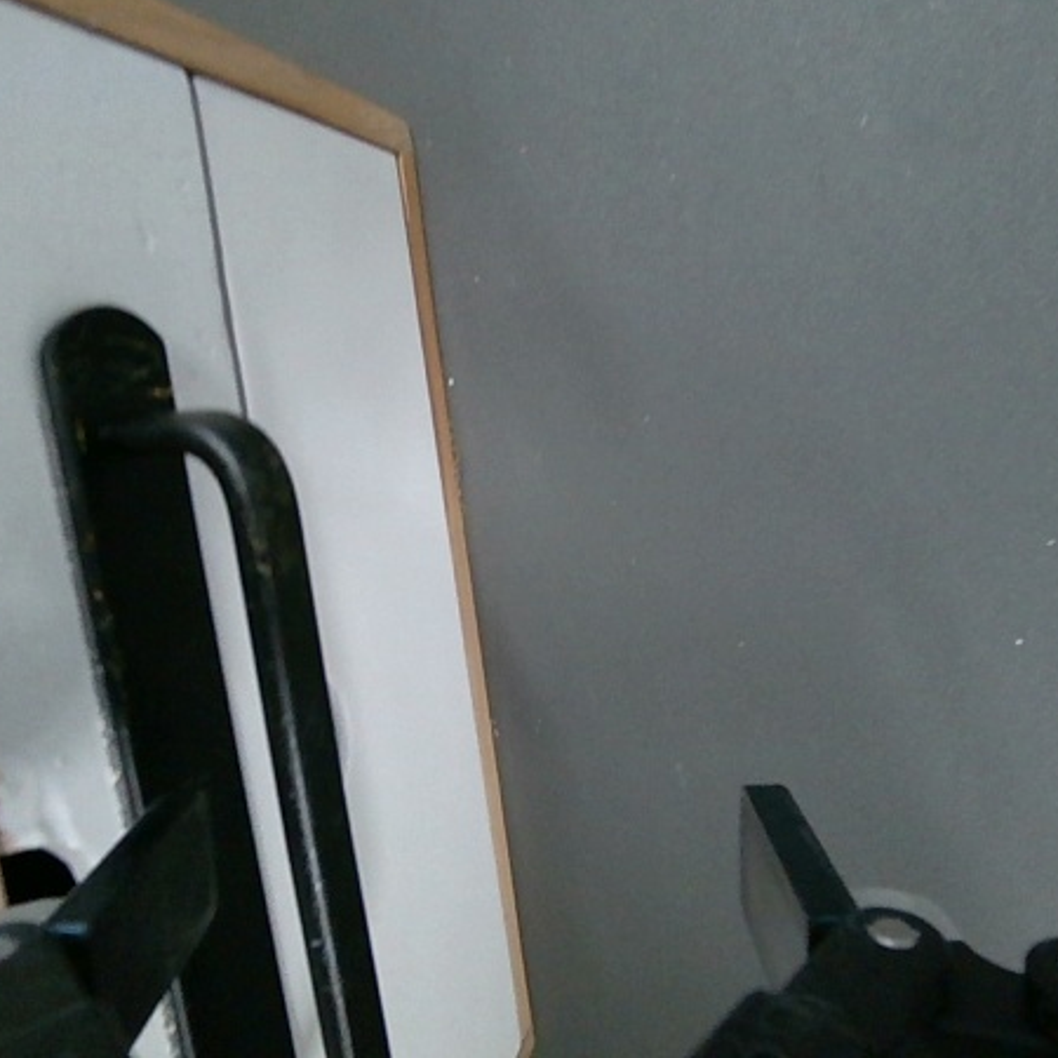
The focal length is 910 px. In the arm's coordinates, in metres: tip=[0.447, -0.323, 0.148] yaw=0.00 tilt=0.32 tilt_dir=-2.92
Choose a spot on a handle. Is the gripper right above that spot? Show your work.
Handle: at (123, 436)
Spot straight below the gripper: (647, 613)
Error right in the picture ~ -0.062 m
Error up in the picture ~ 0.075 m
Picture right, in the arm's axes = (cos(yaw), sin(yaw)) = (cos(0.00), sin(0.00)) = (1.000, 0.000)
Picture up, in the arm's axes = (-sin(yaw), cos(yaw)) = (0.000, 1.000)
Move = error right * picture right + error up * picture up = -0.062 * (1.000, 0.000) + 0.075 * (0.000, 1.000) = (-0.062, 0.075) m
Goal = tip + move = (0.447, -0.323) + (-0.062, 0.075) = (0.385, -0.248) m
Distance to move = sqrt((-0.062)**2 + 0.075**2) = 0.097 m
Lined up (within 0.02 m)? 0.097 >= 0.02, so no
